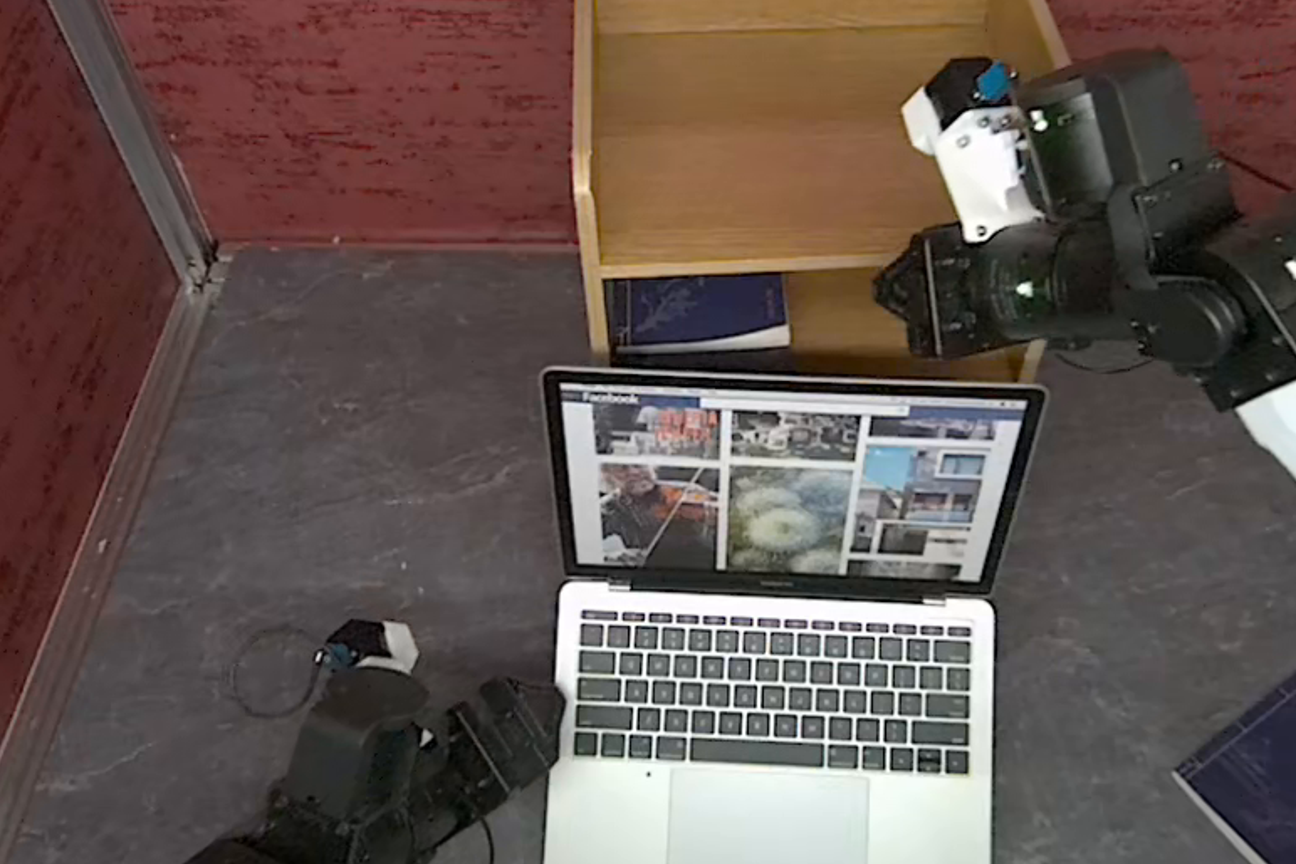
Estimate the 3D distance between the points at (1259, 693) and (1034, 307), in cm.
53.8
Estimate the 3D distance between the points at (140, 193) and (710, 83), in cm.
61.7
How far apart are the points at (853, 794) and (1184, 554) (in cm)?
37.5
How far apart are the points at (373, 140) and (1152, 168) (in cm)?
84.7
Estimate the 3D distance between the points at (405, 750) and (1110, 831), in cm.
51.6
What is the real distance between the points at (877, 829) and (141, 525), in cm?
66.0
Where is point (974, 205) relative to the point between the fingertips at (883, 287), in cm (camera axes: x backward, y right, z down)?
9.8, 3.2, -3.5
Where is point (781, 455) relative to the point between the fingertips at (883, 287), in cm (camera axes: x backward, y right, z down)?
-5.5, -5.7, 10.1
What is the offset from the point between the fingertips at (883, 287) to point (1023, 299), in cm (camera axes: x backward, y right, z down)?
13.0, 4.9, 1.4
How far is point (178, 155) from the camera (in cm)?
118.0
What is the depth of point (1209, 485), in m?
1.066
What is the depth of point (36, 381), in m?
0.996
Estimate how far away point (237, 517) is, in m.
1.040
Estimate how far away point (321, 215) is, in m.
1.239
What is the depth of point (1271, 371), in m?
0.461
